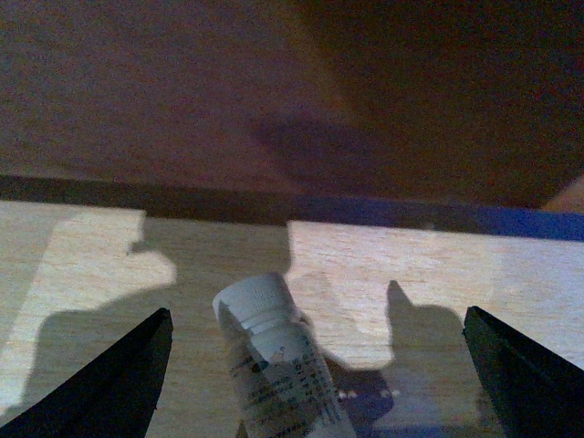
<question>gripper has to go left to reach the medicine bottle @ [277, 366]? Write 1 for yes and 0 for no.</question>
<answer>1</answer>
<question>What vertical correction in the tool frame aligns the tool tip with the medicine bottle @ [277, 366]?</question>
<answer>down 1.7 cm</answer>
